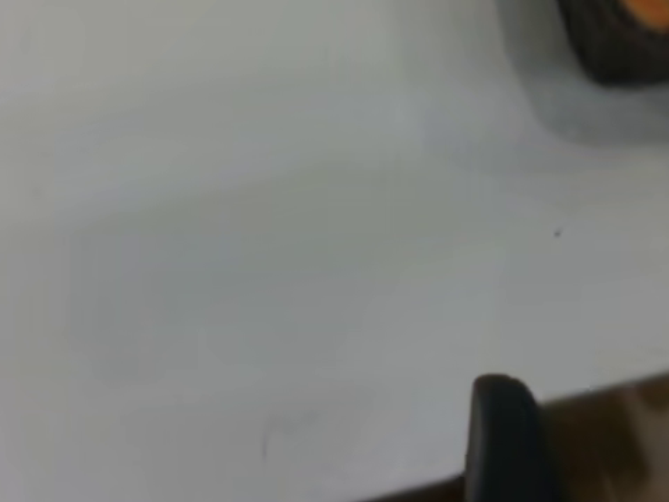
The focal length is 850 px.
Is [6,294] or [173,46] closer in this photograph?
[6,294]

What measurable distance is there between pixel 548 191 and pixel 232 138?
0.601 ft

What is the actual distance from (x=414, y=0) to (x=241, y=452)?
0.290 m

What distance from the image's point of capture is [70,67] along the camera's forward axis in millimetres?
506

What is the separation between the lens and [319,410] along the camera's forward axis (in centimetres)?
44.0

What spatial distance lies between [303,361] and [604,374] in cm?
15.7

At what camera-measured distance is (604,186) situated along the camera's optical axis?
48.6cm

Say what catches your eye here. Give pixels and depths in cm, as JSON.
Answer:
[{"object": "basket", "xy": [657, 56], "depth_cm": 42.6}]

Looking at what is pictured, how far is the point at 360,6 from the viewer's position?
0.526m

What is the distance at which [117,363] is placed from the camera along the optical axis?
0.445 metres

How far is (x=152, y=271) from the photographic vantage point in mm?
463

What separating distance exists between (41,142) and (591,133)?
0.317m

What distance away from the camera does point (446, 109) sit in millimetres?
502

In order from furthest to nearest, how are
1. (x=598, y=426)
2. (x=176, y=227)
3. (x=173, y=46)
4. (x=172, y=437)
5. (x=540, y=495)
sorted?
(x=598, y=426) > (x=173, y=46) > (x=176, y=227) > (x=172, y=437) > (x=540, y=495)

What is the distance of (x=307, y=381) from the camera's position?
0.444m

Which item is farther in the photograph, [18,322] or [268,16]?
[268,16]

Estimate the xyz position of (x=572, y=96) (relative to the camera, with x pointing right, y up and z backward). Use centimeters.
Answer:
(14.0, 9.1, -50.6)

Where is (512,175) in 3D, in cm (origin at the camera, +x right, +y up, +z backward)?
(10.1, 4.3, -48.8)
